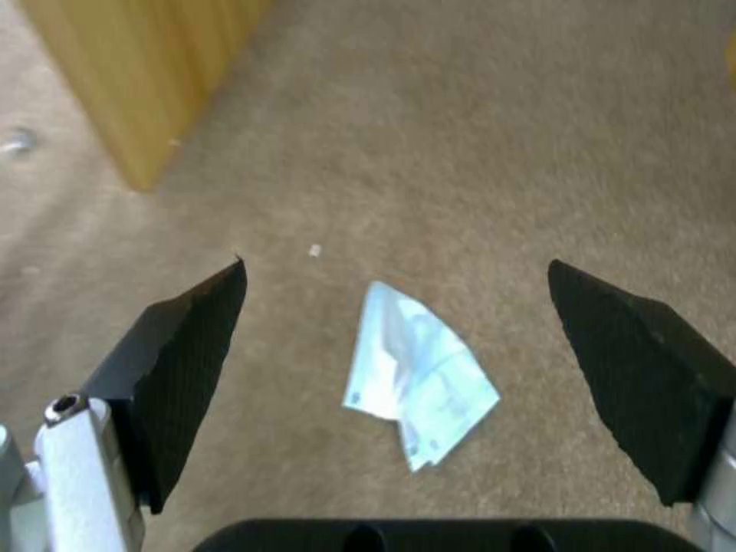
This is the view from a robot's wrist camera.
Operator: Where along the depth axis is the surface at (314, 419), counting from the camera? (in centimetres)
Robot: 32.2 cm
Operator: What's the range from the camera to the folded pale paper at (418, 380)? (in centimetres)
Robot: 31.4 cm
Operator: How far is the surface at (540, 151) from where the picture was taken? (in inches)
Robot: 17.4 in
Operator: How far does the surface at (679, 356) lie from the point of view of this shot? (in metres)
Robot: 0.075 m
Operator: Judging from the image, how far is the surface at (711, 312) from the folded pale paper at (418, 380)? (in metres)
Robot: 0.285 m
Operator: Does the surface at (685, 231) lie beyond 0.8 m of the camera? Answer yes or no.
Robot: no
